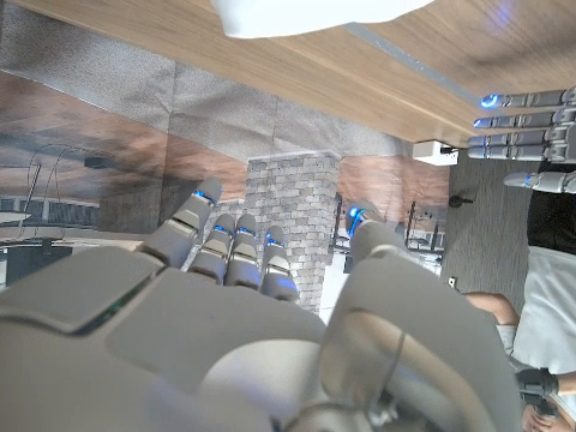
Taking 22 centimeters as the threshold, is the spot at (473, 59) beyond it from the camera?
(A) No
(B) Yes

B

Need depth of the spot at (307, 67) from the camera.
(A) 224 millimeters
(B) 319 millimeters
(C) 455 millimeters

C

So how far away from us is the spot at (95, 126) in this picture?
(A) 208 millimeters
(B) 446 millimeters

B

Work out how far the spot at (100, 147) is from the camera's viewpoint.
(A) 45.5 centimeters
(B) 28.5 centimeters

A

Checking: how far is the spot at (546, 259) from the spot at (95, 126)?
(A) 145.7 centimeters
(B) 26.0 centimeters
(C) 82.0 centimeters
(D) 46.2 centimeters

A

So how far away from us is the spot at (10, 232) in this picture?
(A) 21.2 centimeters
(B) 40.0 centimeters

B

